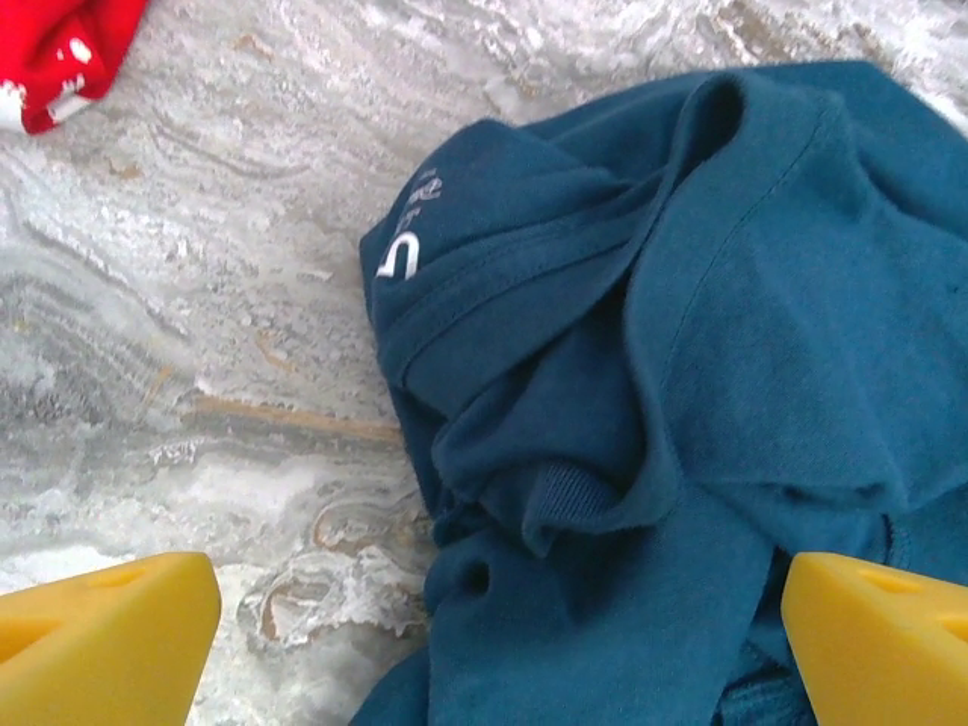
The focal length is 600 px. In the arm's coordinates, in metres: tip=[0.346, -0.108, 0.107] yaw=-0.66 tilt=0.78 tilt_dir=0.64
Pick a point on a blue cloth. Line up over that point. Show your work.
Blue cloth: pixel (667, 309)
Spot straight below the gripper: (444, 572)
Error right in the image ≈ 0.039 m
Error up in the image ≈ 0.054 m
Image right, in the arm's axes = (cos(yaw), sin(yaw)) = (cos(-0.66), sin(-0.66)) = (0.790, -0.613)
Image up, in the arm's axes = (-sin(yaw), cos(yaw)) = (0.613, 0.790)
Move = error right × image right + error up × image up = 0.039 × (0.790, -0.613) + 0.054 × (0.613, 0.790) = (0.064, 0.019) m
Target = tip + move = (0.346, -0.108) + (0.064, 0.019) = (0.410, -0.089) m
Distance to move = √(0.064² + 0.019²) = 0.067 m
Already lined up (within 0.02 m)? 0.067 ≥ 0.02, so no
